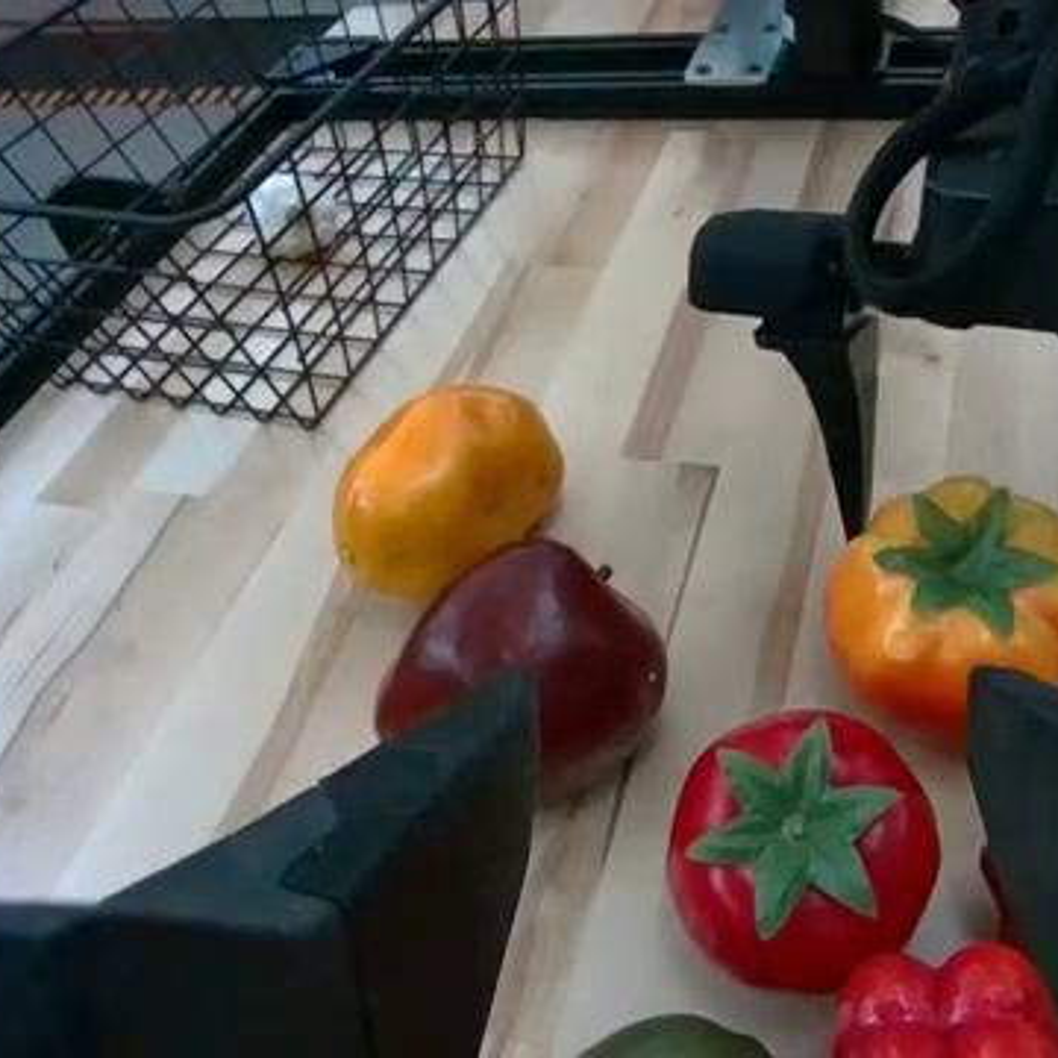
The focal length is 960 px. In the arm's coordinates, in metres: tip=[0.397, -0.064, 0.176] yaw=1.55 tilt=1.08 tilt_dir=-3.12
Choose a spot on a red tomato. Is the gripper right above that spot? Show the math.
Red tomato: pixel (803, 847)
Where the gripper would land: below the image
Error right in the image ≈ 0.009 m
Error up in the image ≈ 0.035 m
Image right, in the arm's axes = (cos(yaw), sin(yaw)) = (cos(1.55), sin(1.55)) = (0.021, 1.000)
Image up, in the arm's axes = (-sin(yaw), cos(yaw)) = (-1.000, 0.021)
Move = error right · image right + error up · image up = 0.009 · (0.021, 1.000) + 0.035 · (-1.000, 0.021) = (-0.035, 0.010) m
Target = tip + move = (0.397, -0.064) + (-0.035, 0.010) = (0.362, -0.054) m
Length of the move = √((-0.035)² + 0.010²) = 0.036 m
Lined up (within 0.02 m)? 0.036 ≥ 0.02, so no
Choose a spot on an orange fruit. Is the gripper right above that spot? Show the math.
Orange fruit: pixel (445, 480)
Where the gripper would land: below the image
Error right in the image ≈ -0.098 m
Error up in the image ≈ 0.171 m
Image right, in the arm's axes = (cos(yaw), sin(yaw)) = (cos(1.55), sin(1.55)) = (0.021, 1.000)
Image up, in the arm's axes = (-sin(yaw), cos(yaw)) = (-1.000, 0.021)
Move = error right · image right + error up · image up = -0.098 · (0.021, 1.000) + 0.171 · (-1.000, 0.021) = (-0.173, -0.094) m
Target = tip + move = (0.397, -0.064) + (-0.173, -0.094) = (0.224, -0.158) m
Length of the move = √((-0.173)² + (-0.094)²) = 0.197 m
Lined up (within 0.02 m)? 0.197 ≥ 0.02, so no
